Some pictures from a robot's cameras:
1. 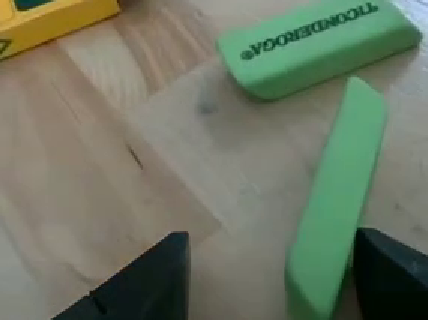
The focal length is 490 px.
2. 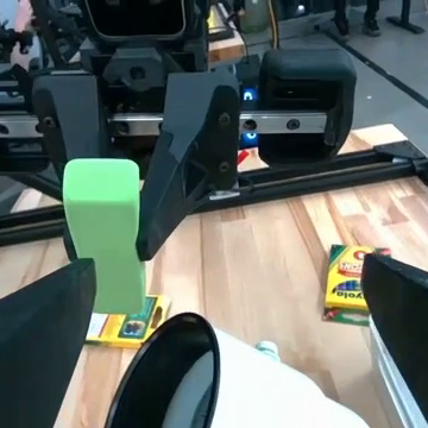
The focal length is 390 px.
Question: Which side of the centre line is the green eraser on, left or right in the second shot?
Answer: left

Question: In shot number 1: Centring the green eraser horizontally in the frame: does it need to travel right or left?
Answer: left

